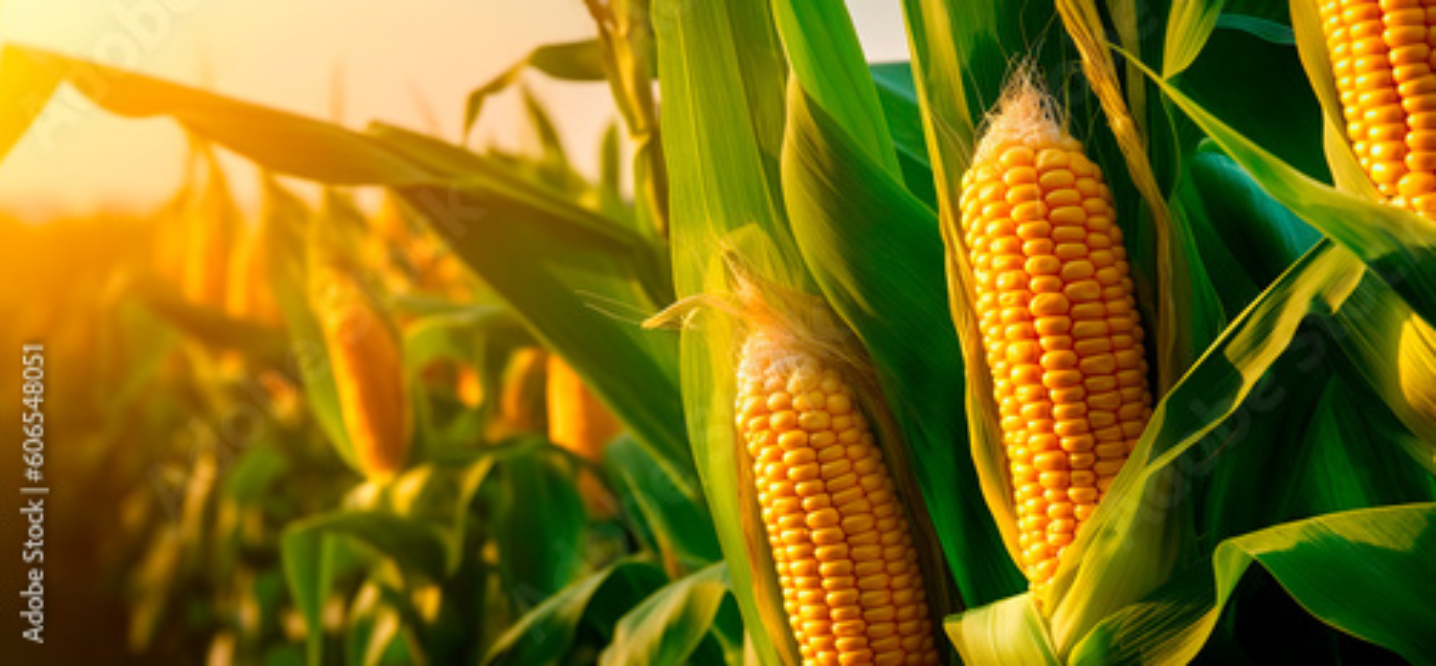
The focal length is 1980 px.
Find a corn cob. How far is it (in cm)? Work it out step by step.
Position in the image: (1052, 322)
Edge pixels: (1029, 76), (1046, 581)
Apparent span = sqrt((1046 - 1029)^2 + (581 - 76)^2) = 505 px
Real span ≈ 18.5 cm
Depth = focal length * real span / apparent span = 1980 * 18.5 / 505 = 72.5 cm
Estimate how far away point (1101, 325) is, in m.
0.72
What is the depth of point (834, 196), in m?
0.78
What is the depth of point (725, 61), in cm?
83.7
